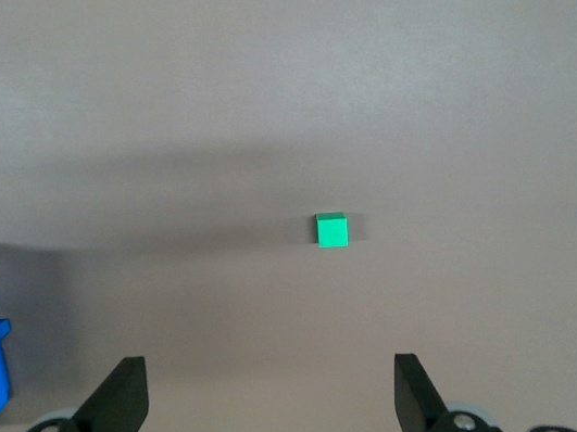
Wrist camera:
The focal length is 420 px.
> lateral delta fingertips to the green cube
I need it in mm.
53 millimetres right
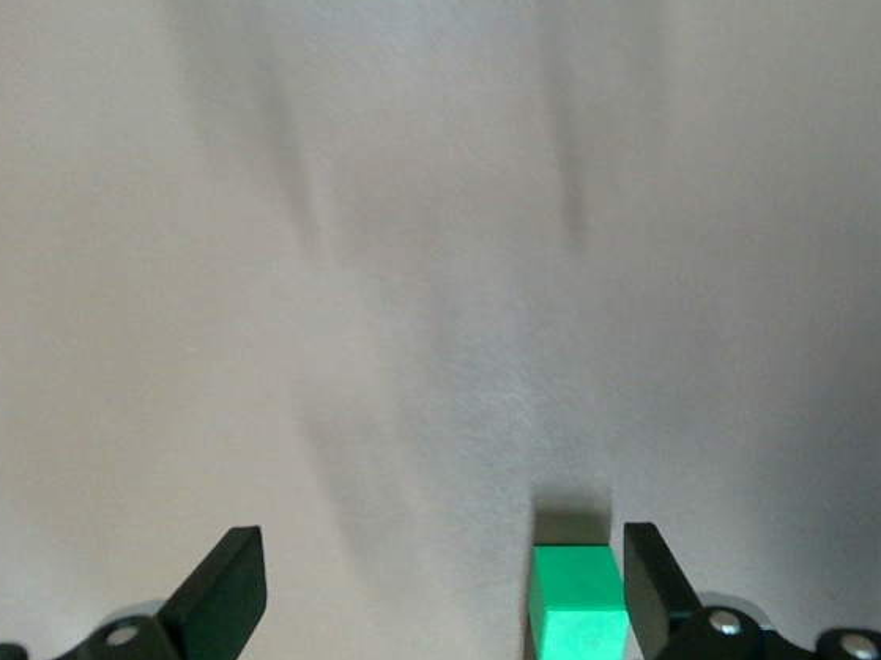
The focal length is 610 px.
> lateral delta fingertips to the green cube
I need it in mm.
48 millimetres right
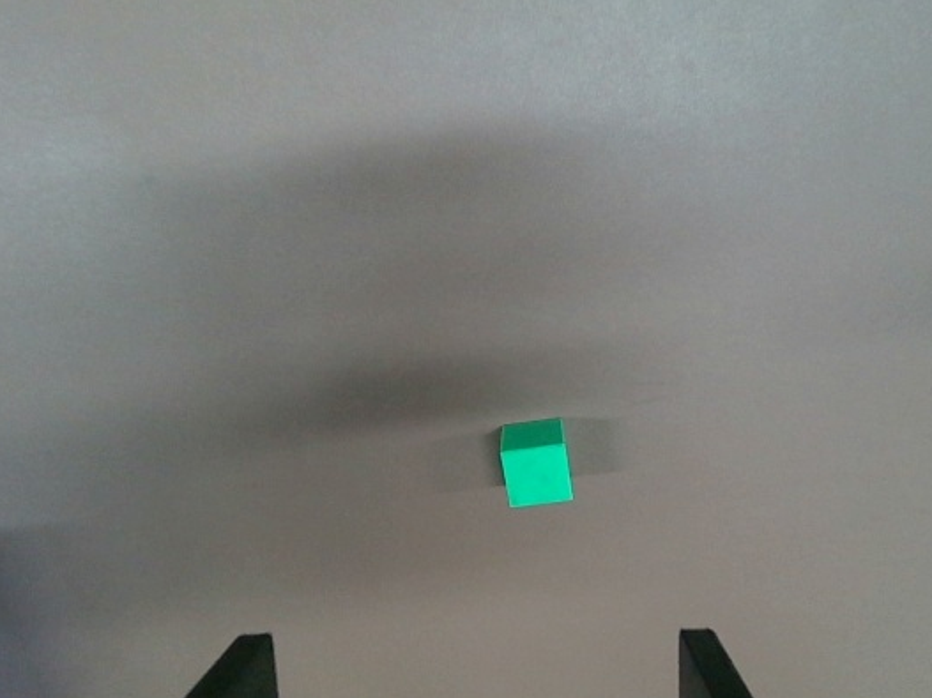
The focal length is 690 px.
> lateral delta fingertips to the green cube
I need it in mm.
18 millimetres right
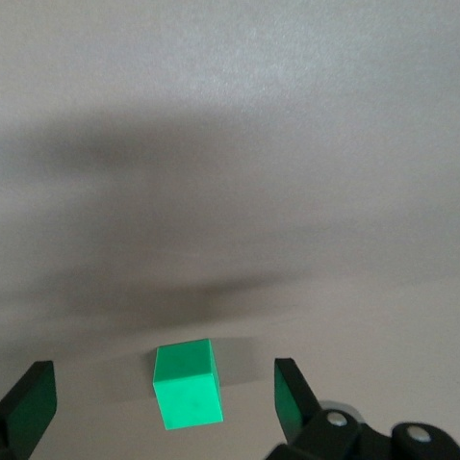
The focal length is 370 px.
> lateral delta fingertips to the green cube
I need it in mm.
9 millimetres right
